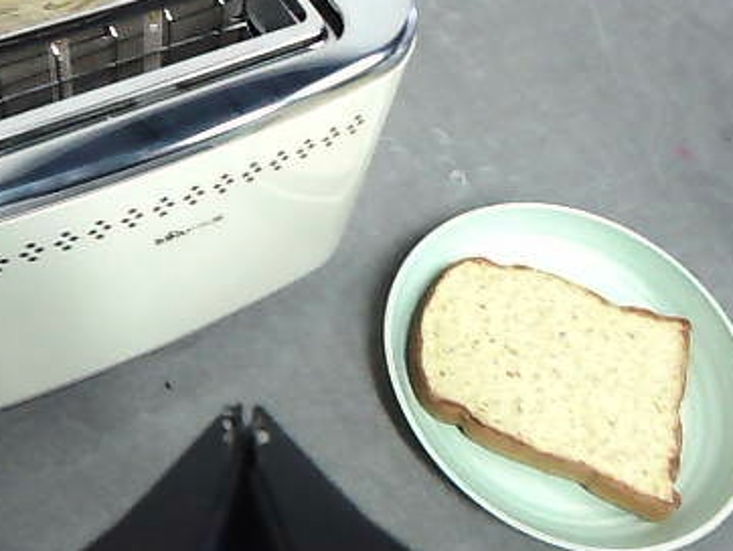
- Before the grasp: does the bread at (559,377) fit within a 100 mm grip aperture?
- Nope
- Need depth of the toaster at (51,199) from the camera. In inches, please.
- 12.7 in
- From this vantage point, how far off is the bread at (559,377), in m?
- 0.477 m
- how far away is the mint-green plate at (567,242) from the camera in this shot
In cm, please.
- 54.9 cm
